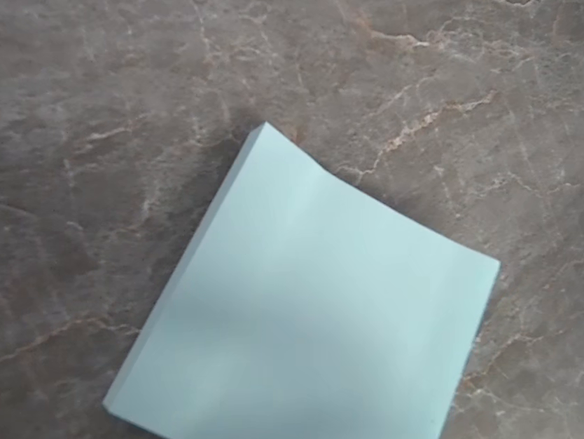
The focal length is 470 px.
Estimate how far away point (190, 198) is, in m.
0.126
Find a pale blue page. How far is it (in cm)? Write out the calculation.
Pixel: (297, 360)
Opposite edges: (180, 263), (450, 402)
Size in pixels = sqrt((450 - 180)**2 + (402 - 263)**2) = 304 px
Real size ~ 8.4 cm
Depth = focal length * real size / size in pixels = 470 * 8.4 / 304 = 13.0 cm
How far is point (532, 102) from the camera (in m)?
0.187
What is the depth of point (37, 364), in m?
0.109
